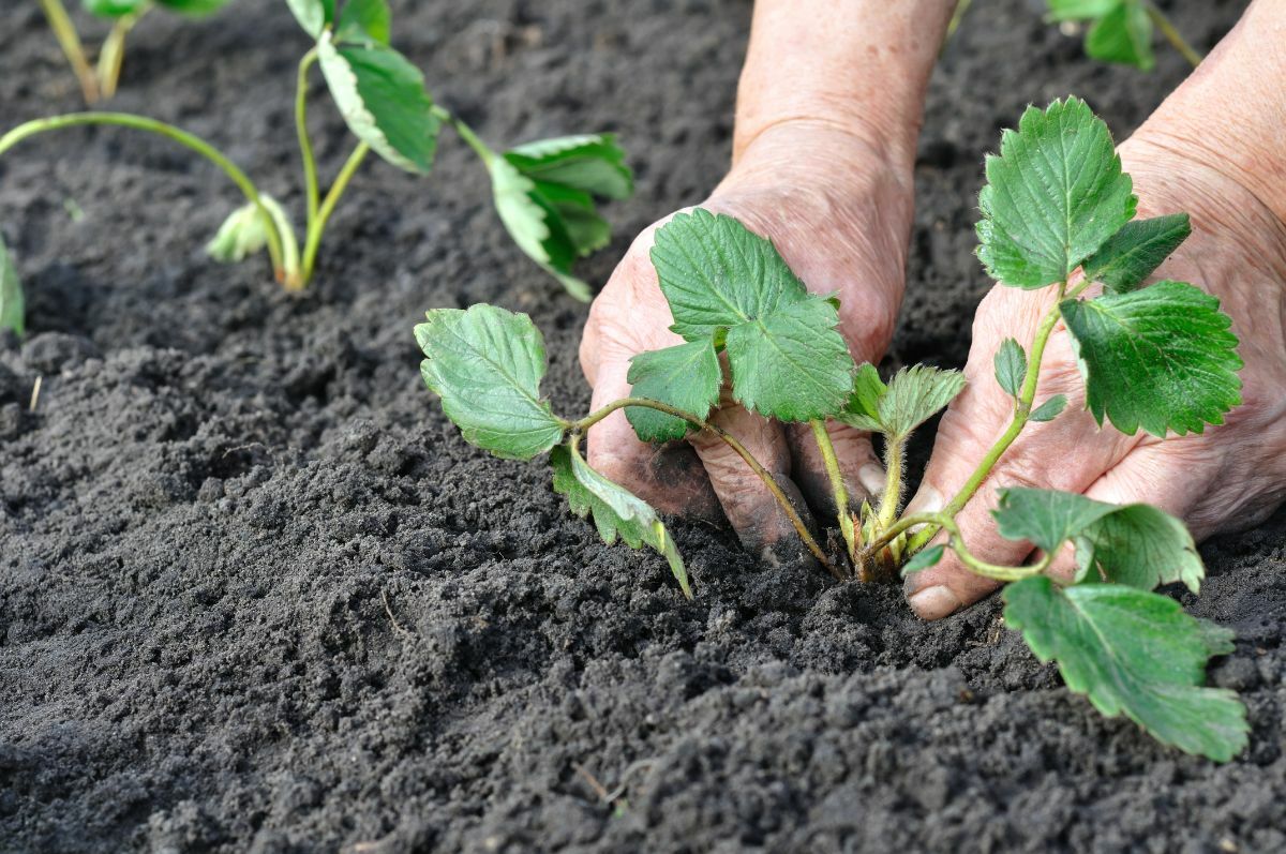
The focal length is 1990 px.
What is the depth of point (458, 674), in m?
0.600
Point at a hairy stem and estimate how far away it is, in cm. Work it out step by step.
Location: (733, 447)
Edges: (615, 400), (843, 578)
Apparent size = √((843 − 615)² + (578 − 400)²) = 289 px
Physical size ≈ 9.0 cm
Depth = focal length × physical size / apparent size = 1990 × 9.0 / 289 = 62.0 cm
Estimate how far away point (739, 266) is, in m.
0.617
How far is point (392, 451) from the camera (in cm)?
69.2
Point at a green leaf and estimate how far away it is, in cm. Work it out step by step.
Location: (1131, 659)
Edges: (1012, 584), (1246, 738)
Apparent size = √((1246 − 1012)² + (738 − 584)²) = 280 px
Physical size ≈ 7.6 cm
Depth = focal length × physical size / apparent size = 1990 × 7.6 / 280 = 54.0 cm
